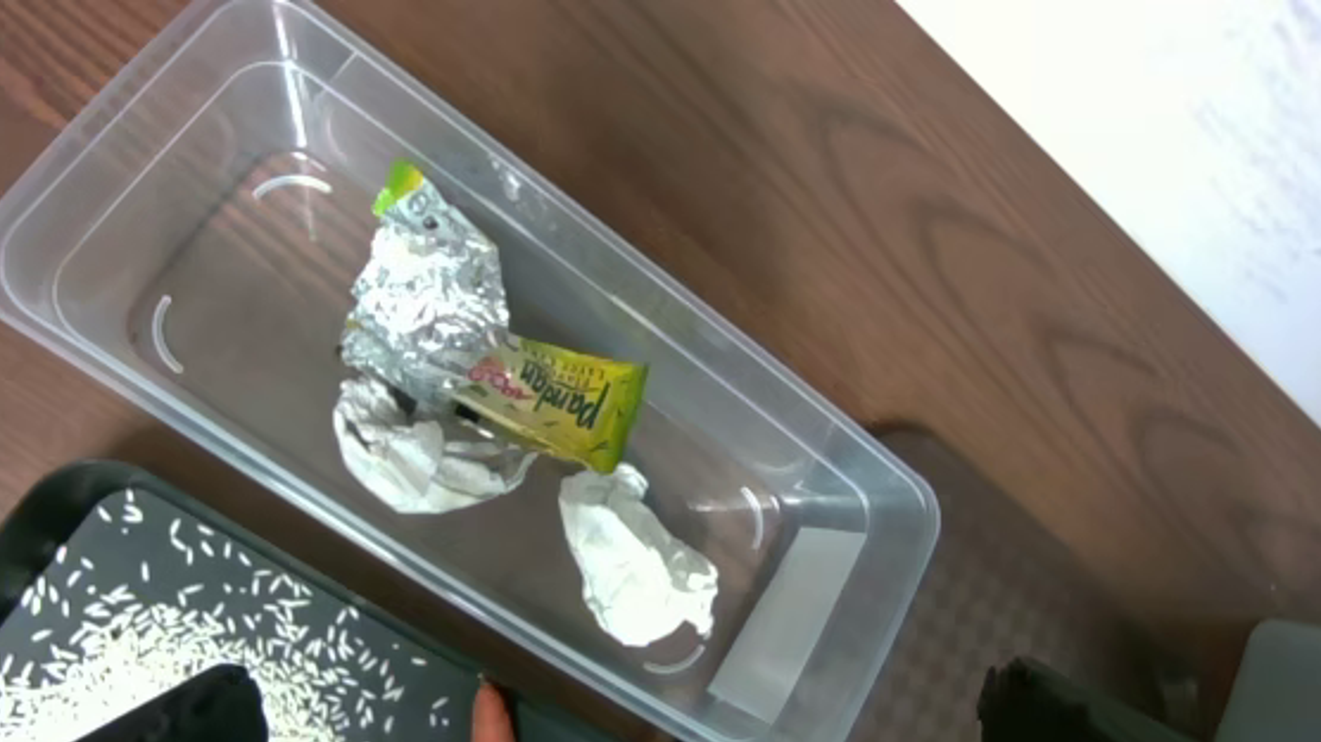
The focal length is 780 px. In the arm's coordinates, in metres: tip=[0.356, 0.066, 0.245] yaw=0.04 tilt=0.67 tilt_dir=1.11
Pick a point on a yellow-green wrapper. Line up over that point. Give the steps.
Yellow-green wrapper: at (557, 393)
Spot straight below the gripper: (413, 579)
Gap right in the picture ~ 0.055 m
Gap up in the picture ~ 0.076 m
Picture right, in the arm's axes = (cos(yaw), sin(yaw)) = (cos(0.04), sin(0.04)) = (0.999, 0.040)
Picture up, in the arm's axes = (-sin(yaw), cos(yaw)) = (-0.040, 0.999)
Move = gap right * picture right + gap up * picture up = 0.055 * (0.999, 0.040) + 0.076 * (-0.040, 0.999) = (0.052, 0.078) m
Target = tip + move = (0.356, 0.066) + (0.052, 0.078) = (0.408, 0.144) m
Length of the move = sqrt(0.052**2 + 0.078**2) = 0.094 m
Lined up to begin with (within 0.02 m)? 0.094 >= 0.02, so no
